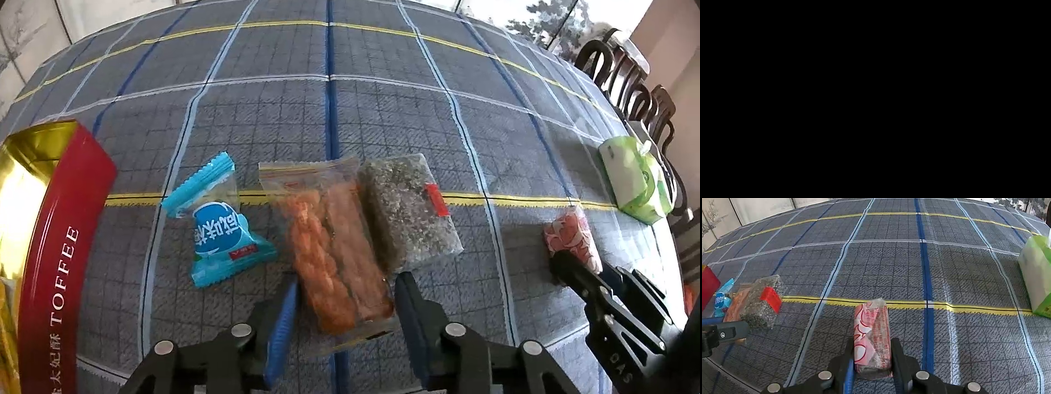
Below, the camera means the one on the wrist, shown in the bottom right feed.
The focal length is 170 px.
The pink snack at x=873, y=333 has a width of 2 cm.
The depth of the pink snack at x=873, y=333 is 10 cm.
